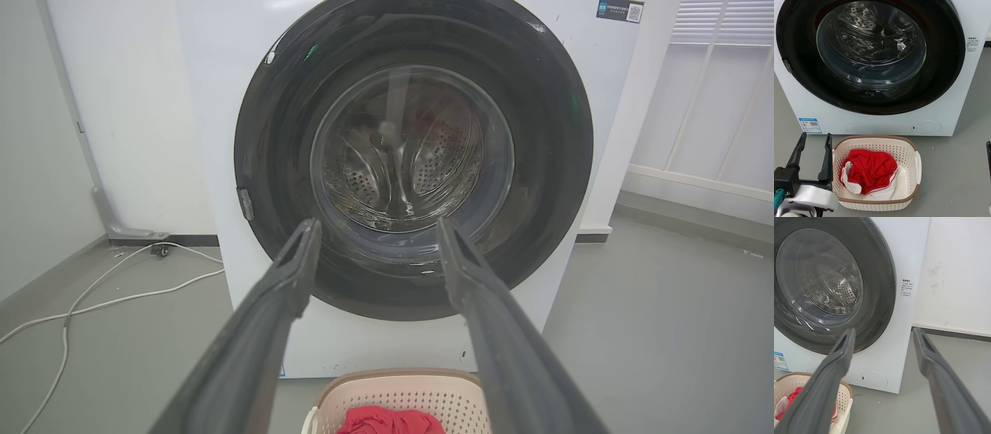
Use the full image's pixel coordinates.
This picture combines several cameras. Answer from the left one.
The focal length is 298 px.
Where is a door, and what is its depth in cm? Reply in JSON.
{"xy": [556, 157], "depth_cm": 40.7}
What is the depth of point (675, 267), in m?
1.08
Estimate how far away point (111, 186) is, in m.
1.02
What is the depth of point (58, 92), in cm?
84.5
